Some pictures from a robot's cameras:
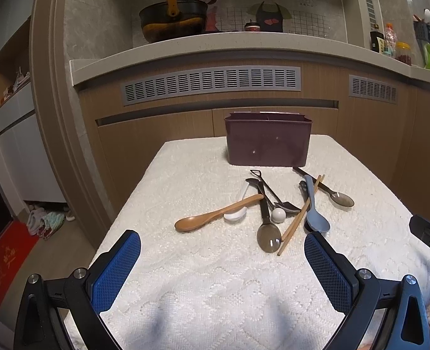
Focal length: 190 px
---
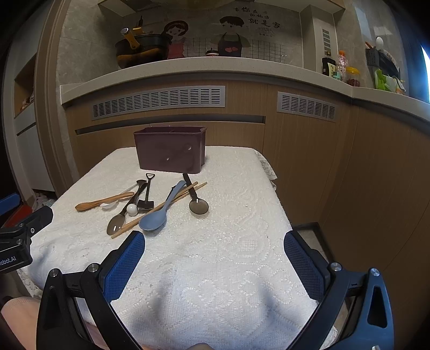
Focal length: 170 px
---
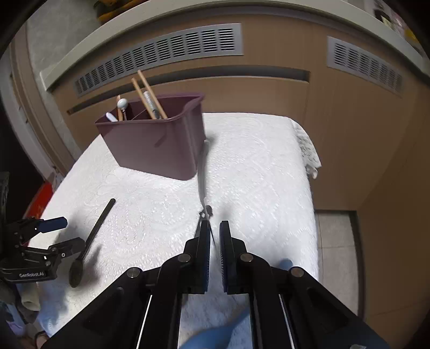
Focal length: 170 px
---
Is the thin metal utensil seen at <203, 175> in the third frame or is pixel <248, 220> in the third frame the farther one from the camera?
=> thin metal utensil seen at <203, 175> in the third frame
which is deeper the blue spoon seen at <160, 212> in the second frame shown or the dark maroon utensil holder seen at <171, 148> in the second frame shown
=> dark maroon utensil holder
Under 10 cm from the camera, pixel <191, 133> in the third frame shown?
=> no
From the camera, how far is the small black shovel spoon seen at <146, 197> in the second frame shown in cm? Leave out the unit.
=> 32.1
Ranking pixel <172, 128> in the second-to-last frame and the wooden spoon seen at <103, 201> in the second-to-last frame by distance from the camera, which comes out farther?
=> pixel <172, 128> in the second-to-last frame
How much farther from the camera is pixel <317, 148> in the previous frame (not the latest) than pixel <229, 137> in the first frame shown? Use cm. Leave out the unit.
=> 19.0
